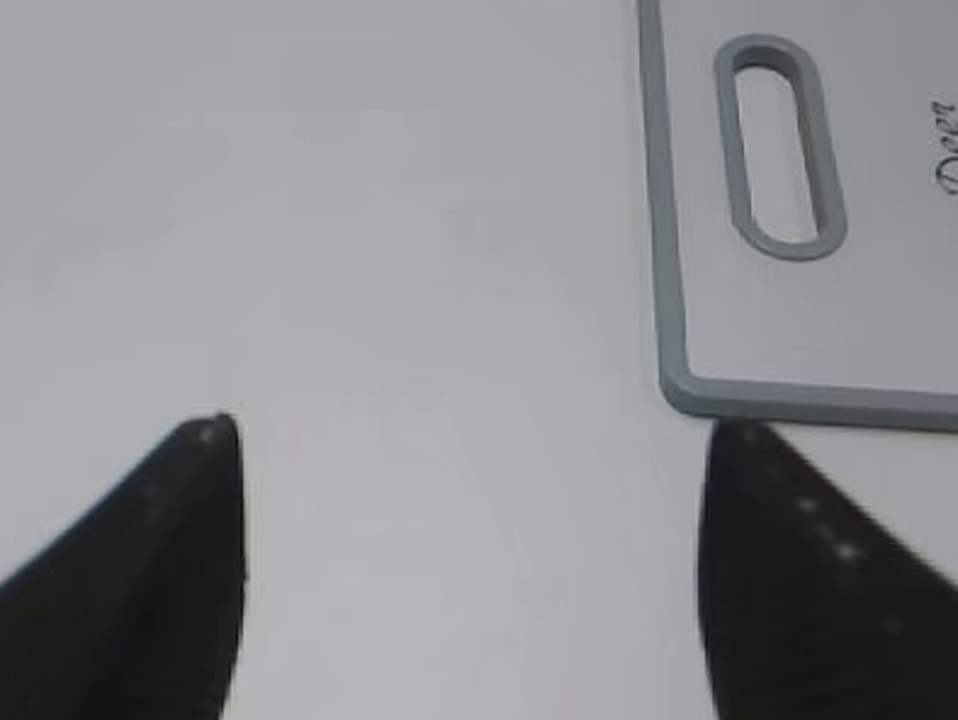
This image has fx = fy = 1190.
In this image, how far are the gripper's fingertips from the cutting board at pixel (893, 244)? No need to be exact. 0.33 meters
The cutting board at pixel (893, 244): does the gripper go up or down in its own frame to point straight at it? down
